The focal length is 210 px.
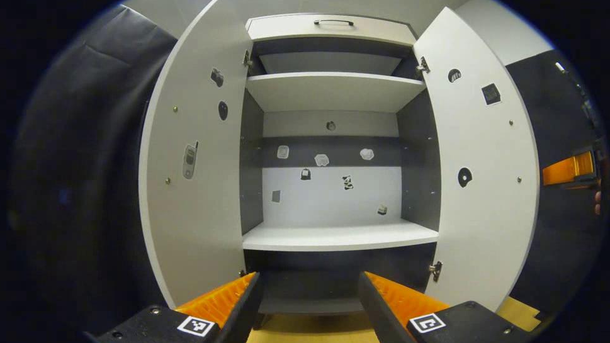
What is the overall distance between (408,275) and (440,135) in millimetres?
465

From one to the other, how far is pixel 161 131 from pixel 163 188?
70 mm

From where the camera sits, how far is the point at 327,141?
678 millimetres

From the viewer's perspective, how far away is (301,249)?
390 millimetres

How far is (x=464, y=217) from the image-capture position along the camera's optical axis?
29.1 cm

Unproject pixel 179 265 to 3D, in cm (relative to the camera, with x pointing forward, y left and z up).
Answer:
(17.7, 14.8, -12.0)

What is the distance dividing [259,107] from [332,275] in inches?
26.20

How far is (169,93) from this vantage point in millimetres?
176

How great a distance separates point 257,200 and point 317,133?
0.325 metres

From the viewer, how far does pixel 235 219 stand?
0.367 meters

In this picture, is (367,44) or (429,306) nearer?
(429,306)

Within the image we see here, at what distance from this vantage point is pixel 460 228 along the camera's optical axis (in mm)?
297

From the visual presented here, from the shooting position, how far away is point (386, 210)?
653 millimetres

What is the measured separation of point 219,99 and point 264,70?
40.9cm

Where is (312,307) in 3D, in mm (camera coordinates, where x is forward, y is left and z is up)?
(386, -18, -375)

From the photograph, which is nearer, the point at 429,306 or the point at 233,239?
the point at 429,306

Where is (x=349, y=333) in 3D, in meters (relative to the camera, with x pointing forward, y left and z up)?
(0.376, -0.127, -0.513)

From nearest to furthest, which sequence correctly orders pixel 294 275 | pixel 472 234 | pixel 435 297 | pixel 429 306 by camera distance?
1. pixel 429 306
2. pixel 472 234
3. pixel 435 297
4. pixel 294 275

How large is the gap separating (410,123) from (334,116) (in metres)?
0.266

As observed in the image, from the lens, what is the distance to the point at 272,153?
673 millimetres

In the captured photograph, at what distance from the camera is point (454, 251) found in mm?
299

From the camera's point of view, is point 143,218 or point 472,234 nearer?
point 143,218

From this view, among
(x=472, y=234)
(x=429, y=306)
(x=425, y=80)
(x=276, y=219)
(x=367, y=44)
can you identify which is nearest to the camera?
(x=429, y=306)
